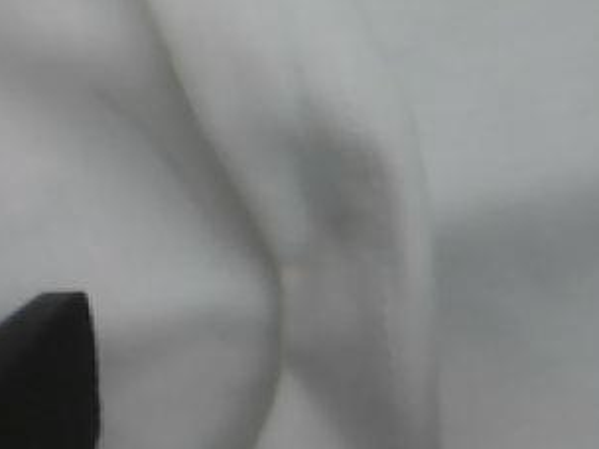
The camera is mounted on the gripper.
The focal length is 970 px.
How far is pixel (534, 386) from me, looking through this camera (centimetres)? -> Close to 18.7 centimetres.
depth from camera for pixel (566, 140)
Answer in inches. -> 7.1 inches or so.
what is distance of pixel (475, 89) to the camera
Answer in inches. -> It's 6.9 inches away.
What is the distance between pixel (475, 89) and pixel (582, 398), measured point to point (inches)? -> About 2.5 inches, straight-line.
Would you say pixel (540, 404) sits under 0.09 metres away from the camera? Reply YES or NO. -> NO
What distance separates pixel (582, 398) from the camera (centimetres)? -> Maybe 18.9 centimetres.
